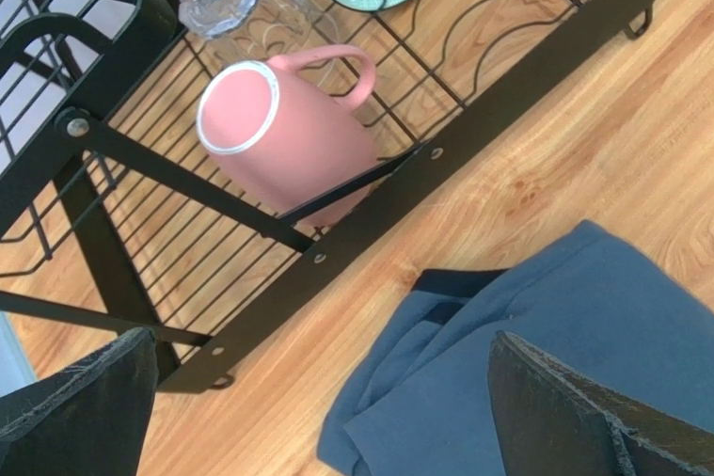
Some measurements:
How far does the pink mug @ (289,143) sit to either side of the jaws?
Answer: It's 0.8 inches to the left.
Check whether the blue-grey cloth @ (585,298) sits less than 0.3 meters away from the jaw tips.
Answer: Yes
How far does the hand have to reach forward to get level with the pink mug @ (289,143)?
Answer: Looks like 7.7 inches.
